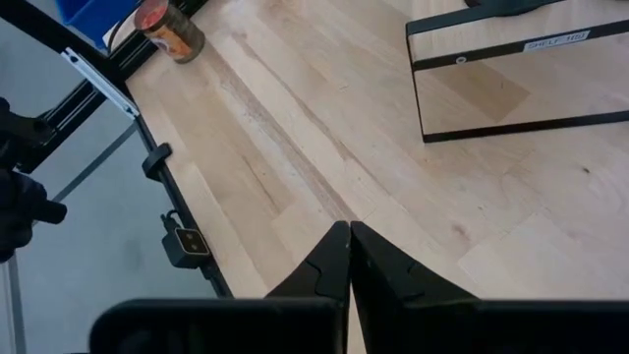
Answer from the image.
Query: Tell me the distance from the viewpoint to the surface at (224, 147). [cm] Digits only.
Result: 50.6
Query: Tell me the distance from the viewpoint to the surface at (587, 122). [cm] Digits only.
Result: 32.4
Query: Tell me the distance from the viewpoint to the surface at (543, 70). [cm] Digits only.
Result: 35.7
